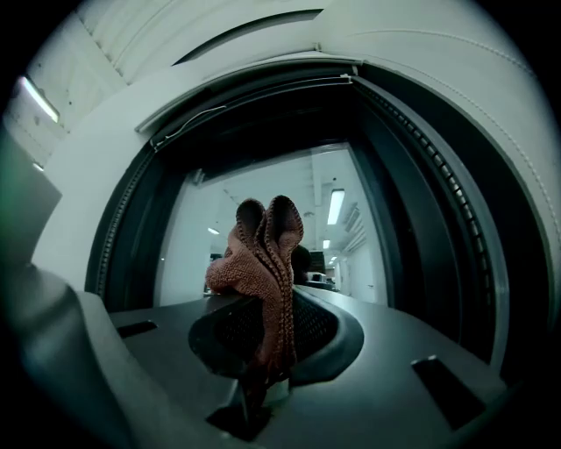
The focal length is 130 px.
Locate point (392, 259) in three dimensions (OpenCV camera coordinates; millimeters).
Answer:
(200, 65, 193)

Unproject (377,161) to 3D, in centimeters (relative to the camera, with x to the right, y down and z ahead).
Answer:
(18.1, -11.5, 20.4)

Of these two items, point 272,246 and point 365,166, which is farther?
point 365,166

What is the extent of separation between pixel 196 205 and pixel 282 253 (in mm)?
648

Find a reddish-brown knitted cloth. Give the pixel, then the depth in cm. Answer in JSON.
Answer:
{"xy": [263, 250], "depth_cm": 9.4}

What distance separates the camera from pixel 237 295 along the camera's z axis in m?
0.078

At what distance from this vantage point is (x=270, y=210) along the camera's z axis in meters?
0.101

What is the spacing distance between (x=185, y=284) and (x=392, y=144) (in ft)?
2.477

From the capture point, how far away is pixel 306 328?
2.88 inches

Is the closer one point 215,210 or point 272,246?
point 272,246

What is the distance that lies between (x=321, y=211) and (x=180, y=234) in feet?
8.542

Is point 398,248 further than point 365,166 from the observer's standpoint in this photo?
No

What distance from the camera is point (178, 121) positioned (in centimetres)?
30.0

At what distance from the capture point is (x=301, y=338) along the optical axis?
75 millimetres

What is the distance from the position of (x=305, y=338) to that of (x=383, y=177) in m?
0.262

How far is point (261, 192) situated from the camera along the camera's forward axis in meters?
2.350

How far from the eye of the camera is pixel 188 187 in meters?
0.523

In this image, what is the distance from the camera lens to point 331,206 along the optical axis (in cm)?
214.3
